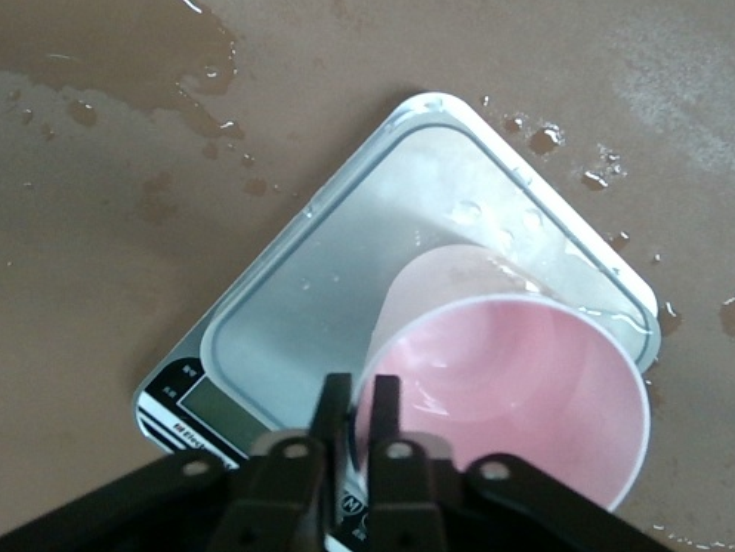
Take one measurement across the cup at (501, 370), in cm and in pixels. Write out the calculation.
True size ≈ 7.3 cm
Opposite edges: (371, 349), (645, 395)
Size in pixels = √((645 − 371)² + (395 − 349)²) = 278 px
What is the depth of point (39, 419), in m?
0.276
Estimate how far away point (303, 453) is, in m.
0.117
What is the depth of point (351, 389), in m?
0.151
